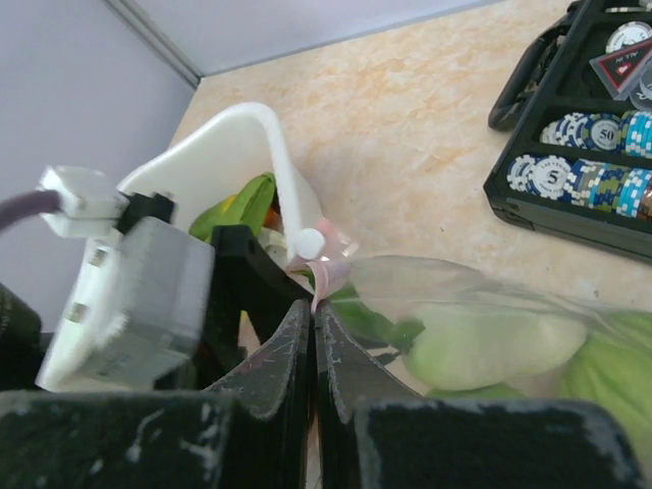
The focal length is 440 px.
What's nearer the camera in this picture, the point at (283, 356) or the point at (212, 132)?
=> the point at (283, 356)
Which of the point at (601, 237) and the point at (428, 253) is at the front, depth-wise?
=> the point at (601, 237)
checking depth order, the point at (469, 58) or the point at (1, 351) nearer the camera?
=> the point at (1, 351)
The point at (86, 149) — depth? In centimeters, please.
=> 78.7 cm
How far is the point at (86, 149) to the point at (1, 351)? In centimeters, please.
=> 72.6 cm
dist the point at (428, 253) to the point at (212, 132)? In centimeters, please.
=> 29.1 cm
I need the actual distance from the point at (469, 58) to the point at (283, 356), not the on-screen one. In centimeters, please.
=> 56.9 cm
